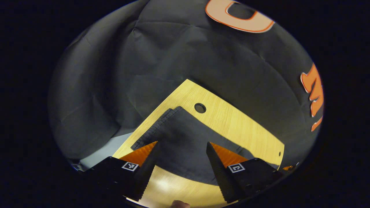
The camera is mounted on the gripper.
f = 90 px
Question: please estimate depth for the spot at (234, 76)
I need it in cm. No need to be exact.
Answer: 33 cm

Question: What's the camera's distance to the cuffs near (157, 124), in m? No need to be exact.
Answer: 0.28 m

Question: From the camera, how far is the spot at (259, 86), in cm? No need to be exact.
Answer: 29 cm

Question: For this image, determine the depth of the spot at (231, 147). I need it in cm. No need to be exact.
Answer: 29 cm

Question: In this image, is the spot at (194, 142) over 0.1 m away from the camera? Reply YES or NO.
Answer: YES

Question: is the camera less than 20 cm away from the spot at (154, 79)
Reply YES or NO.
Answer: NO

